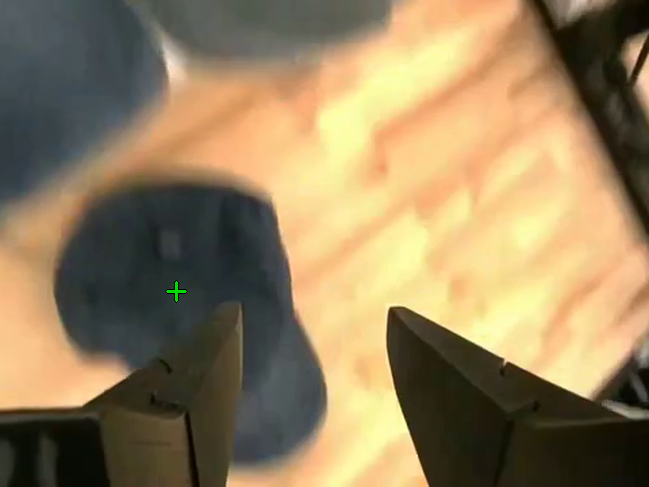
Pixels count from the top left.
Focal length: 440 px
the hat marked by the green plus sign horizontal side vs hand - left
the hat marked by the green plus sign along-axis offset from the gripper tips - 23.7 centimetres
